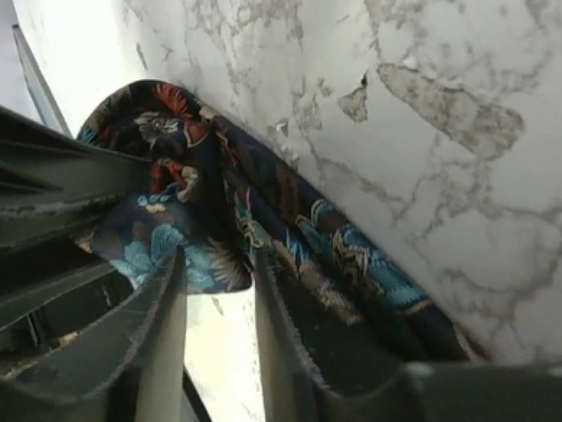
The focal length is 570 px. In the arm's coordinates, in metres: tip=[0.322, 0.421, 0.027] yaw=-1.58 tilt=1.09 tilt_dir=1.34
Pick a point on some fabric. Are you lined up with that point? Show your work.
Fabric: at (222, 199)
Going straight down, the gripper lands at: (249, 252)
Gap right in the picture ~ -0.014 m
Gap up in the picture ~ 0.009 m
Picture right, in the arm's axes = (cos(yaw), sin(yaw)) = (cos(-1.58), sin(-1.58)) = (-0.009, -1.000)
Picture up, in the arm's axes = (-sin(yaw), cos(yaw)) = (1.000, -0.009)
Move = gap right * picture right + gap up * picture up = -0.014 * (-0.009, -1.000) + 0.009 * (1.000, -0.009) = (0.009, 0.014) m
Target = tip + move = (0.322, 0.421) + (0.009, 0.014) = (0.331, 0.435) m
Distance to move = sqrt(0.009**2 + 0.014**2) = 0.017 m
Lined up (within 0.02 m)? 0.017 < 0.02, so yes
